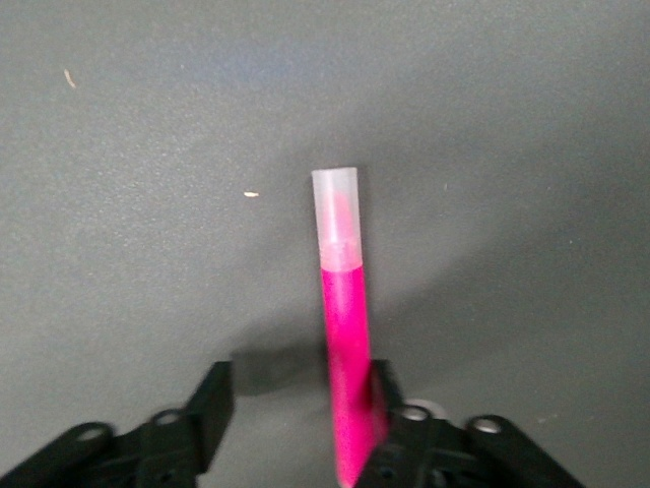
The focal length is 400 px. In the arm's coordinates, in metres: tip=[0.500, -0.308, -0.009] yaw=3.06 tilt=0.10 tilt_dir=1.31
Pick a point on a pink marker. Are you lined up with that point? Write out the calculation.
Pink marker: at (358, 432)
Going straight down, the gripper lands at: (303, 395)
Error right in the image ≈ 0.022 m
Error up in the image ≈ -0.006 m
Image right, in the arm's axes = (cos(yaw), sin(yaw)) = (cos(3.06), sin(3.06)) = (-0.997, 0.082)
Image up, in the arm's axes = (-sin(yaw), cos(yaw)) = (-0.082, -0.997)
Move = error right × image right + error up × image up = 0.022 × (-0.997, 0.082) + (-0.006) × (-0.082, -0.997) = (-0.021, 0.008) m
New position = tip + move = (0.500, -0.308) + (-0.021, 0.008) = (0.479, -0.300) m
Length of the move = √((-0.021)² + 0.008²) = 0.022 m
Lined up (within 0.02 m)? 0.022 ≥ 0.02, so no
